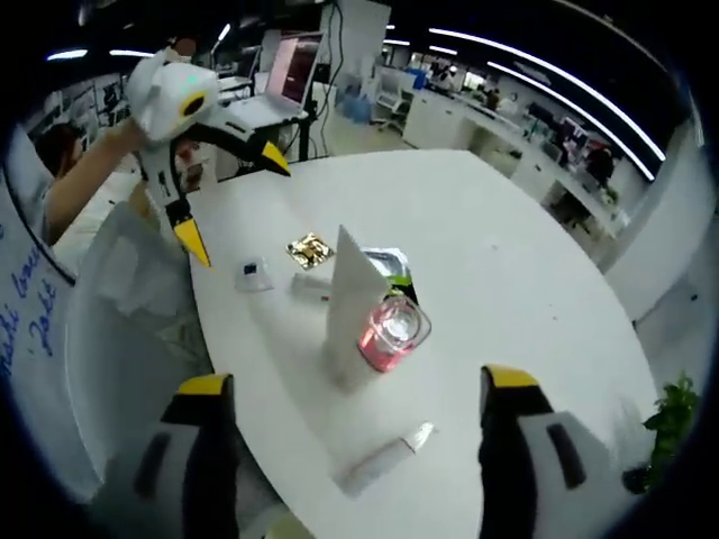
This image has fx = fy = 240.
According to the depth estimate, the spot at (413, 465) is 20.5 centimeters from the camera.
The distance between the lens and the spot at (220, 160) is 147.6 centimeters.
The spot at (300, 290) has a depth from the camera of 31.6 centimeters.
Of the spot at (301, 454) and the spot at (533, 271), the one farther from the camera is the spot at (533, 271).
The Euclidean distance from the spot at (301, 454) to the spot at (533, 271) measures 60.2 centimeters.
